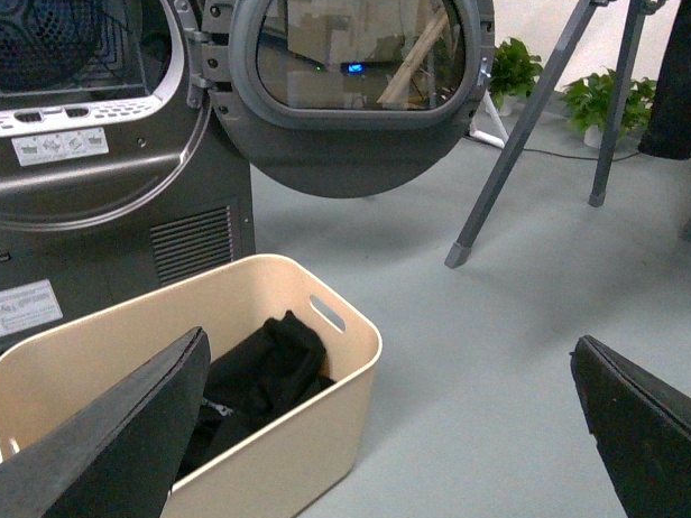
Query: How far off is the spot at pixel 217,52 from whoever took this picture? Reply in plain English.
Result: The camera is 67.8 cm from the spot at pixel 217,52.
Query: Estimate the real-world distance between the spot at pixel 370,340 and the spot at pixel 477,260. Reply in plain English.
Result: 68.3 cm
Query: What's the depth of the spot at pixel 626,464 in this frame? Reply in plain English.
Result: Maybe 8.3 cm.
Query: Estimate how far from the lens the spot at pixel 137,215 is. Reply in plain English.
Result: It's about 77.0 cm away.
